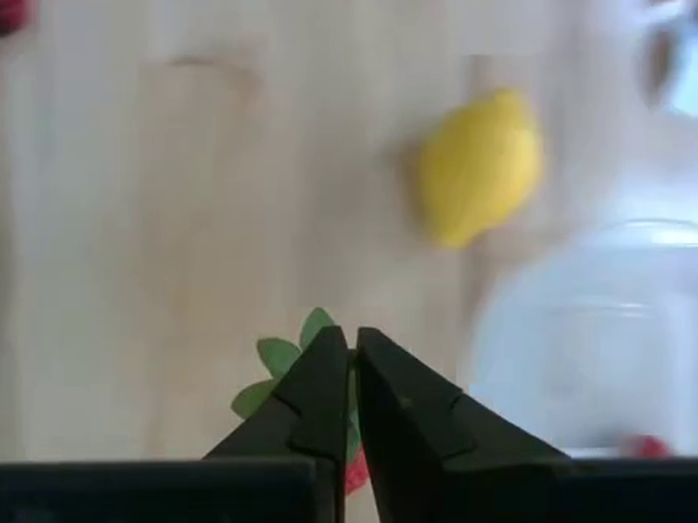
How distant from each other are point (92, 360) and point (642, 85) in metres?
0.28

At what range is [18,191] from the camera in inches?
6.80

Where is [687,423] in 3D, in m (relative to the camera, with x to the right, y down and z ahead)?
(0.175, 0.084, 0.281)

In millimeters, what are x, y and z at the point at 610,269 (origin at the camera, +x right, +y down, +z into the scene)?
(125, 4, 259)

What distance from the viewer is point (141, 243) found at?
0.19 metres

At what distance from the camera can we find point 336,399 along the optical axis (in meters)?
0.07

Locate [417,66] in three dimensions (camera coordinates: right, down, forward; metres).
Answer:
(0.028, -0.083, 0.222)

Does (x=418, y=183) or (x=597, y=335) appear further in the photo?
(x=597, y=335)

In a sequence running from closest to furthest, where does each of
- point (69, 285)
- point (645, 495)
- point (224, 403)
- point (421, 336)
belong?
point (645, 495) → point (69, 285) → point (224, 403) → point (421, 336)

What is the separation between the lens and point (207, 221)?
0.642ft

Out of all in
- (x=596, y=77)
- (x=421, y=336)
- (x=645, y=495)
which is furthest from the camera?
(x=596, y=77)

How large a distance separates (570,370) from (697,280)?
0.09 metres

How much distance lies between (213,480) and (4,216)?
0.18 meters

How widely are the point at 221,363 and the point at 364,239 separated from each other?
0.08 metres

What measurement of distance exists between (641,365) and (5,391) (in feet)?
0.93

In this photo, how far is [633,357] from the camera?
0.27m

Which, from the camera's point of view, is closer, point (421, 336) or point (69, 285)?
point (69, 285)

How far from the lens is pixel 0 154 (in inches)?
6.72

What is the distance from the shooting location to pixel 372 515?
225 mm

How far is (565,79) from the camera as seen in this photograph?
247 millimetres

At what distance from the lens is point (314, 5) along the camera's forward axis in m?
0.21

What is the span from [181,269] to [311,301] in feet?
0.17

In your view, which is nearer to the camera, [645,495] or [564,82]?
[645,495]
